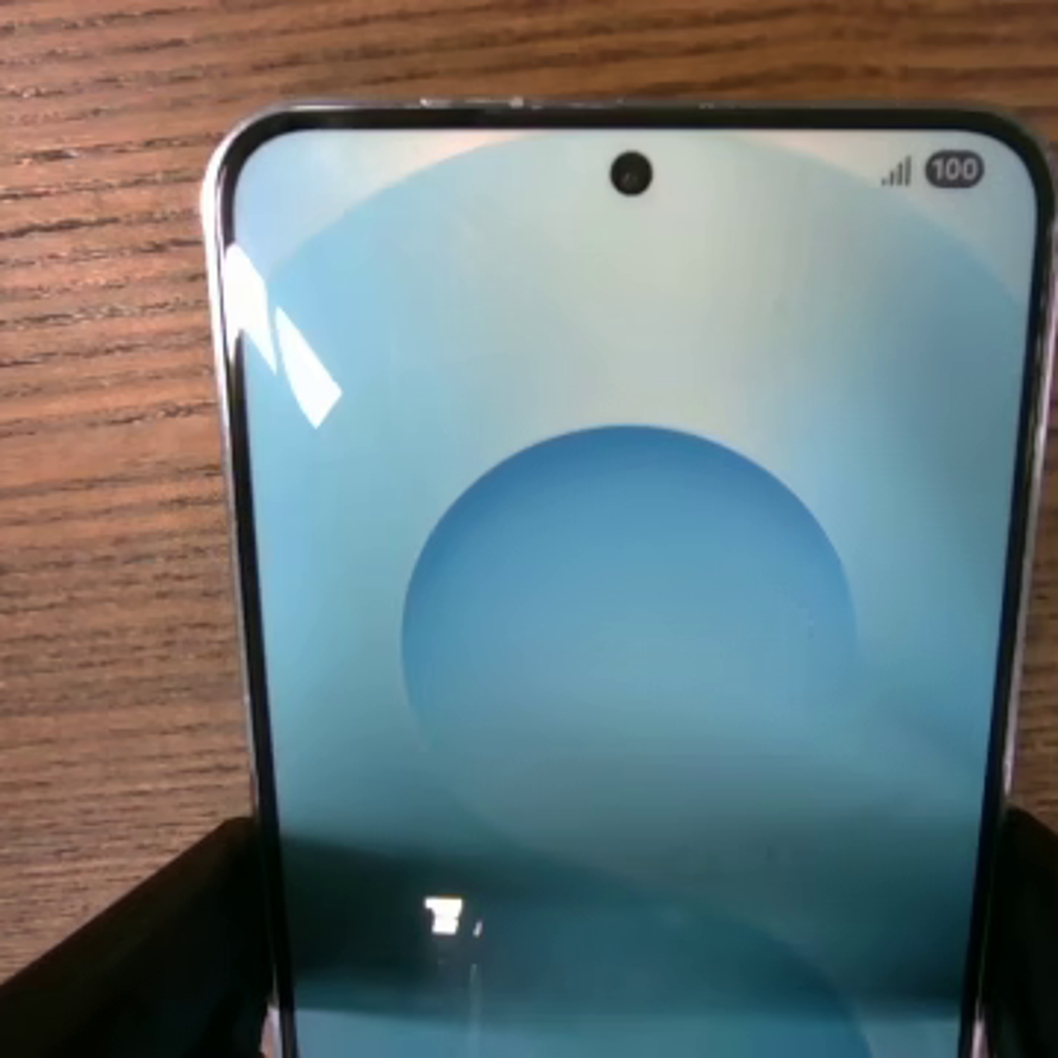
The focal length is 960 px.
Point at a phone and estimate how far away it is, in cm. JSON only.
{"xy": [636, 339], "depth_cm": 8.3}
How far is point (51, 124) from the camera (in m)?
0.085
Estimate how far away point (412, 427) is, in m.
0.084
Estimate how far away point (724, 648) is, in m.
0.087
